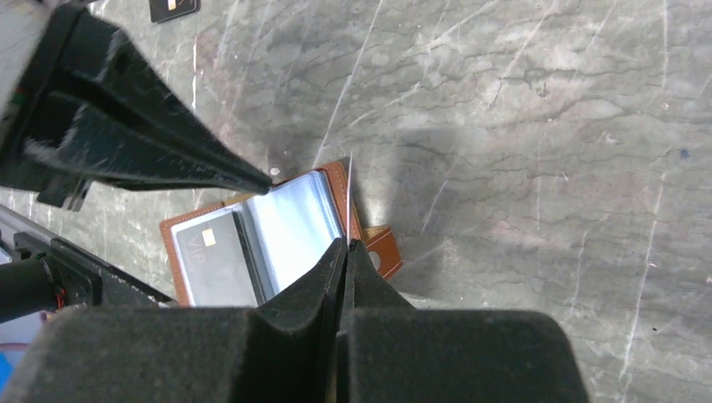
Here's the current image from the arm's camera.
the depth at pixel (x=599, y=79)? It's roughly 14.5 centimetres from the lens.
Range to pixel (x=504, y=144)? Its depth is about 16.7 centimetres.
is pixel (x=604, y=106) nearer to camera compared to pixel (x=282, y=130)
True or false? True
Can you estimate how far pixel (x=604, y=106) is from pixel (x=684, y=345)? About 10.0 centimetres, straight-line.
